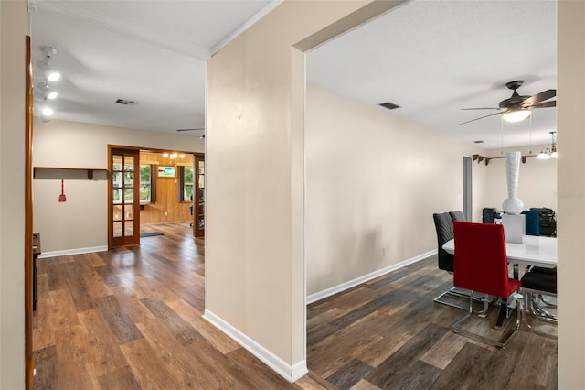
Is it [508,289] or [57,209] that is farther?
[57,209]

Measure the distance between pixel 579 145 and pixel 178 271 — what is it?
4.74m

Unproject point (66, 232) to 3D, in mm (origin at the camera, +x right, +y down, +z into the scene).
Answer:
(-4340, 728, 5582)

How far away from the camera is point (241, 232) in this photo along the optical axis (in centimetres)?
241

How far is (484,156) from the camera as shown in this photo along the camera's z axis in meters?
8.73

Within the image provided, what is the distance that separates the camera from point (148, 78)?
3475mm

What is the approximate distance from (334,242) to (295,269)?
5.96 feet

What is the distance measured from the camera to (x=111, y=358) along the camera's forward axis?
2.19 meters

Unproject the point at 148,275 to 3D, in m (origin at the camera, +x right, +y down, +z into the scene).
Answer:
(-2.15, 1.20, 4.35)

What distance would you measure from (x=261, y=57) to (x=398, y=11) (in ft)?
3.40

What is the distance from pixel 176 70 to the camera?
10.7 feet

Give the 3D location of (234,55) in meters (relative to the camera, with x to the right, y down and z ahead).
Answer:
(-0.49, -1.19, 2.48)

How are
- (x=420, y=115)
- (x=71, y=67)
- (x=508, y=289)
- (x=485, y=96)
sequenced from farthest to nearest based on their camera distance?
(x=420, y=115) > (x=485, y=96) > (x=71, y=67) > (x=508, y=289)

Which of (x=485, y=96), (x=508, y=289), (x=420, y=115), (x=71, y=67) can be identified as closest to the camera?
(x=508, y=289)

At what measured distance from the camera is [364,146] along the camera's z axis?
414 cm

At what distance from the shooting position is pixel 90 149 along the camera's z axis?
5785mm

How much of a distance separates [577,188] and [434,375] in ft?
5.69

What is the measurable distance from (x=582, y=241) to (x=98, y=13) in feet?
10.3

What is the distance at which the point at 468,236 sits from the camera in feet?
8.98

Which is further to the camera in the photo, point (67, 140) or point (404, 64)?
point (67, 140)

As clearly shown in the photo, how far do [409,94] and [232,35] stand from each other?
2.42 metres

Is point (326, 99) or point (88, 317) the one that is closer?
point (88, 317)

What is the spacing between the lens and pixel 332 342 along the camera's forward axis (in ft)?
8.20
